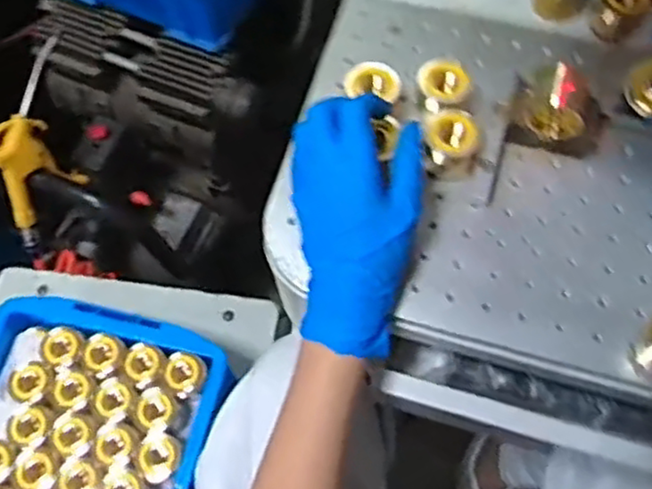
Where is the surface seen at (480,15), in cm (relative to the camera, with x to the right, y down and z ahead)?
(13.0, -19.3, 58.5)

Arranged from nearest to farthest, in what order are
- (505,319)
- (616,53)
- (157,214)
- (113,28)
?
(505,319), (616,53), (113,28), (157,214)

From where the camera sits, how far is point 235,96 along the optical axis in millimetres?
838

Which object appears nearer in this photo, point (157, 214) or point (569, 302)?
point (569, 302)

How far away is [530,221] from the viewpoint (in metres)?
0.50

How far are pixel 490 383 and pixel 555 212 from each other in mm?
137

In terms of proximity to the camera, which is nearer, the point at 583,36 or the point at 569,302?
the point at 569,302

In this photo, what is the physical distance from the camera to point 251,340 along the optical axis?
78.3 cm

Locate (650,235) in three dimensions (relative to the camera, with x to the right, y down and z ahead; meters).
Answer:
(0.232, -0.007, 0.495)

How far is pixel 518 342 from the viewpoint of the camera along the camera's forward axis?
0.47 metres

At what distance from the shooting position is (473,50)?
56.0 centimetres

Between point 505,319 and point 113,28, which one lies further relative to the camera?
point 113,28

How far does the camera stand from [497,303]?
1.577 ft

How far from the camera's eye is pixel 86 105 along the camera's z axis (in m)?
0.95

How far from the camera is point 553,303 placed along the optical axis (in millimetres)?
479

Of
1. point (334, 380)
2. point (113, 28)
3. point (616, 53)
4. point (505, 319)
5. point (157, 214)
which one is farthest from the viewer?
point (157, 214)

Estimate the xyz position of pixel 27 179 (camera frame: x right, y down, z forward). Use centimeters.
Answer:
(-34.4, -7.5, 80.0)

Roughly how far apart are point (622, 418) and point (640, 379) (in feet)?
0.22

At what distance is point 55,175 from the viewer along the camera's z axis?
0.81 meters

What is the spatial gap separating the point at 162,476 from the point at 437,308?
1.071ft

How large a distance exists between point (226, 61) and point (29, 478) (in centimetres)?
51.1

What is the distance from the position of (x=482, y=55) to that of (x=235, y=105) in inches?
14.41
